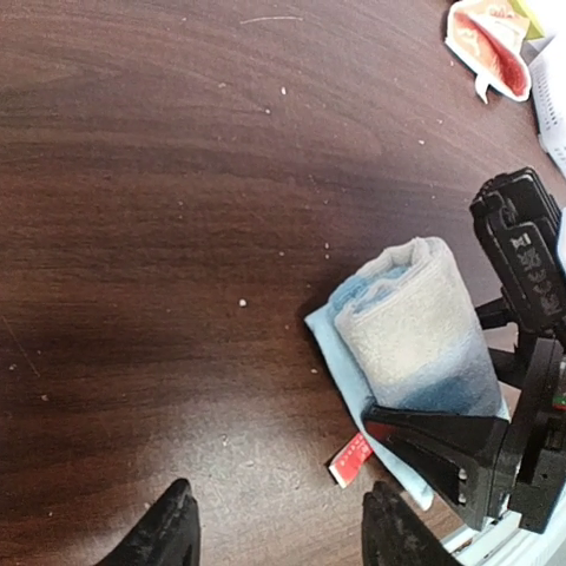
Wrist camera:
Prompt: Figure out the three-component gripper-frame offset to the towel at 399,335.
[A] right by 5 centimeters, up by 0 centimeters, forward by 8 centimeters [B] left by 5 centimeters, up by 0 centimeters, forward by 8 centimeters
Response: A

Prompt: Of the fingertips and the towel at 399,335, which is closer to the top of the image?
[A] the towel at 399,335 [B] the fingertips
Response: A

